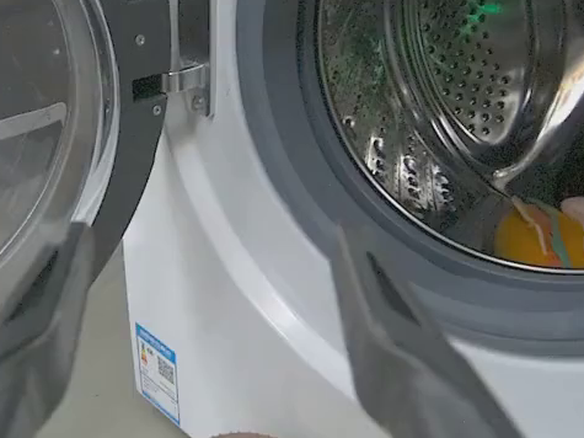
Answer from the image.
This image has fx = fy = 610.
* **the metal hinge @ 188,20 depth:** 17.4 inches
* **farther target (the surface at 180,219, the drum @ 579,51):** the drum @ 579,51
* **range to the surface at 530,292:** 15.5 inches
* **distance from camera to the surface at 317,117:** 19.1 inches
